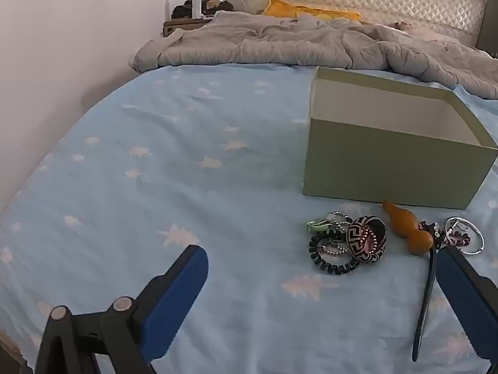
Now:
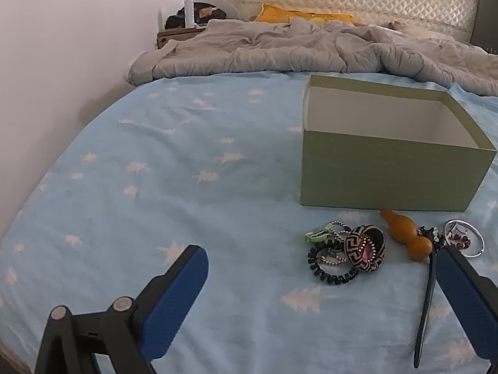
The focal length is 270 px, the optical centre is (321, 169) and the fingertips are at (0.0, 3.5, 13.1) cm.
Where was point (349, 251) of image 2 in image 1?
[351, 241]
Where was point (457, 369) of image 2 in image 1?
[455, 364]
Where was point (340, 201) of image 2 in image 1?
[342, 192]
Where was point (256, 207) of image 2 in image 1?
[258, 195]
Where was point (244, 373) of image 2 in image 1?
[240, 359]
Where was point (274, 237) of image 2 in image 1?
[276, 224]
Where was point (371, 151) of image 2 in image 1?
[377, 143]
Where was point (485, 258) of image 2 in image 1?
[485, 256]
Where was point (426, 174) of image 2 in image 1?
[430, 168]
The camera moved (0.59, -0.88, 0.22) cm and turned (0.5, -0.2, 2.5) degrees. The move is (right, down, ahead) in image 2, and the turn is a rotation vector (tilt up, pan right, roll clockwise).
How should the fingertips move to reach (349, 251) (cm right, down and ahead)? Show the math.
Same point in image 1: (351, 241)
Lens distortion: small
With the camera's turn undone = (351, 241) rotated by (-0.5, 0.2, -2.5) degrees = (355, 242)
Disparity in y = 242 - 251 = -9 px, too small to triangulate
Estimated depth ≈ 26.0 cm
Right of the camera ≈ 2.8 cm
Down from the camera ≈ 8.2 cm
From the fingertips = (right, down, depth) - fingertips = (2.8, 8.2, 26.0) - (0.0, 3.5, 13.1) = (2.8, 4.7, 12.9) cm
If I closed now, would that point be between the fingertips? no
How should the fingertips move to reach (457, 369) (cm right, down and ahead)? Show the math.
Same point in image 1: (455, 364)
Lens distortion: too large to triangulate
Estimated depth ≈ 16.7 cm
Right of the camera ≈ 12.1 cm
Down from the camera ≈ 17.7 cm
From the fingertips = (right, down, depth) - fingertips = (12.1, 17.7, 16.7) - (0.0, 3.5, 13.1) = (12.1, 14.2, 3.6) cm
If I closed now, would that point be between the fingertips? no
